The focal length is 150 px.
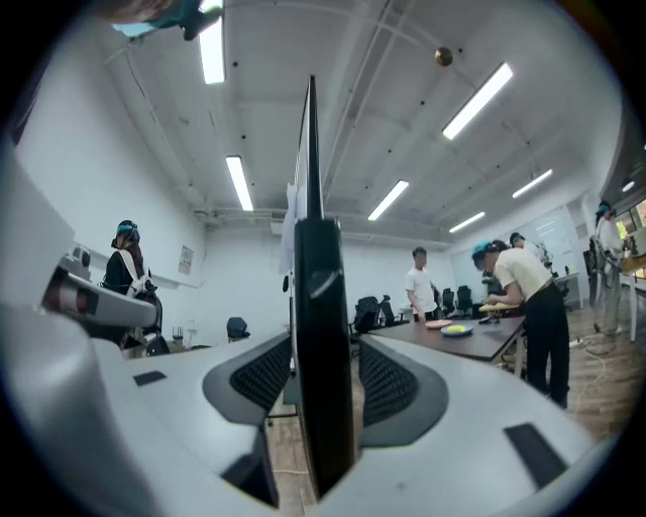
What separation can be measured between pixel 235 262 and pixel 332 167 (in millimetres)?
2969

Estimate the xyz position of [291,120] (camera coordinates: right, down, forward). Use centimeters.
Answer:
(-46.4, -194.6, 167.4)

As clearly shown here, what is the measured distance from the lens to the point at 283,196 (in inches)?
125.23

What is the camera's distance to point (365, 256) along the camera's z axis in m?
4.07

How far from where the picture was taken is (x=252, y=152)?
206.2 cm

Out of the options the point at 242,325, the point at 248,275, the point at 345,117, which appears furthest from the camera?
the point at 248,275

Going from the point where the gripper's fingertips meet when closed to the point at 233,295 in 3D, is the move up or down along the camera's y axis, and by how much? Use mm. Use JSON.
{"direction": "down", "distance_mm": 774}

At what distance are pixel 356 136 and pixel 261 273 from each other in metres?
3.37

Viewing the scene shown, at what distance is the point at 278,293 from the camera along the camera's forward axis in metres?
3.42

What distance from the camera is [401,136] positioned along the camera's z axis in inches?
78.36

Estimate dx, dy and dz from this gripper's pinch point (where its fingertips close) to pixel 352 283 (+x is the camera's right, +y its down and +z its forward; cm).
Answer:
(72.7, 55.5, 366.9)

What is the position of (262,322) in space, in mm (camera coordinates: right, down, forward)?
(-1377, 1426, 3140)

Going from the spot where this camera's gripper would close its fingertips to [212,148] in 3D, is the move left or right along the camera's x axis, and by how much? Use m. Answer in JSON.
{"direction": "left", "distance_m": 1.737}

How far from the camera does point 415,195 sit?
3.48 metres

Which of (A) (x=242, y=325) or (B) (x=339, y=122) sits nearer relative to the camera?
(B) (x=339, y=122)

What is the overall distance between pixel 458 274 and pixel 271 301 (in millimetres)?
5964

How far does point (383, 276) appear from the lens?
159.05 inches

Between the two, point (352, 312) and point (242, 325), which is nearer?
point (242, 325)

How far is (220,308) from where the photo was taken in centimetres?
297.4

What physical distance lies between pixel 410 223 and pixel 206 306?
19.114ft

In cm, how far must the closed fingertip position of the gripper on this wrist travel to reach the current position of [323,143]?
263.1

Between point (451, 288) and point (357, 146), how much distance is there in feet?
17.77

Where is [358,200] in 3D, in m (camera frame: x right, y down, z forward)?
(0.884, -1.505, 3.699)

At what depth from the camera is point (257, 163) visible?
2268 mm

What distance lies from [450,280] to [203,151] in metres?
7.46

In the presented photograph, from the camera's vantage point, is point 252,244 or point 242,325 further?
point 252,244

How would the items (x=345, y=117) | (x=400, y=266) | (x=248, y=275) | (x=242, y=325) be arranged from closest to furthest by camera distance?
(x=345, y=117) < (x=242, y=325) < (x=248, y=275) < (x=400, y=266)
